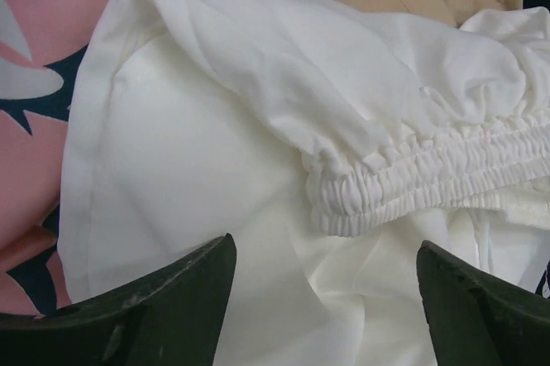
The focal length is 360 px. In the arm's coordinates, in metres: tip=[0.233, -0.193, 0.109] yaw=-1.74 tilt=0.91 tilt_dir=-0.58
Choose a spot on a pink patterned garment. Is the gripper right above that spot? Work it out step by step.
Pink patterned garment: pixel (39, 30)
Spot straight below the gripper: (303, 237)
Offset right in the image ~ -0.101 m
Offset up in the image ~ 0.084 m
Image right, in the arm's axes = (cos(yaw), sin(yaw)) = (cos(-1.74), sin(-1.74)) = (-0.168, -0.986)
Image up, in the arm's axes = (-sin(yaw), cos(yaw)) = (0.986, -0.168)
Move = offset right * image right + offset up * image up = -0.101 * (-0.168, -0.986) + 0.084 * (0.986, -0.168) = (0.100, 0.085) m
Goal = tip + move = (0.233, -0.193) + (0.100, 0.085) = (0.333, -0.108) m
Distance to move = sqrt(0.100**2 + 0.085**2) = 0.131 m
Lined up (within 0.02 m)? 0.131 >= 0.02, so no
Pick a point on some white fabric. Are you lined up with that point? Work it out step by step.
White fabric: pixel (265, 111)
Spot straight below the gripper: (303, 237)
Offset right in the image ~ -0.023 m
Offset up in the image ~ 0.053 m
Image right, in the arm's axes = (cos(yaw), sin(yaw)) = (cos(-1.74), sin(-1.74)) = (-0.168, -0.986)
Image up, in the arm's axes = (-sin(yaw), cos(yaw)) = (0.986, -0.168)
Move = offset right * image right + offset up * image up = -0.023 * (-0.168, -0.986) + 0.053 * (0.986, -0.168) = (0.056, 0.014) m
Goal = tip + move = (0.233, -0.193) + (0.056, 0.014) = (0.289, -0.179) m
Distance to move = sqrt(0.056**2 + 0.014**2) = 0.058 m
Lined up (within 0.02 m)? 0.058 >= 0.02, so no
